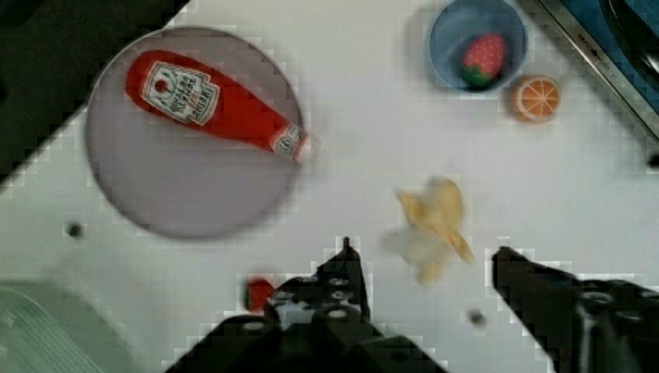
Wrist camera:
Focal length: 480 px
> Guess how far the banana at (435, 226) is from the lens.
approx. 22.9 inches
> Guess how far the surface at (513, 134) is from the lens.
approx. 23.2 inches
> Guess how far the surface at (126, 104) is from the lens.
approx. 22.6 inches
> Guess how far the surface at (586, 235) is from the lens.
approx. 23.1 inches
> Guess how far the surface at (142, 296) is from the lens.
approx. 23.0 inches
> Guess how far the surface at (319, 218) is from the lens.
approx. 23.0 inches
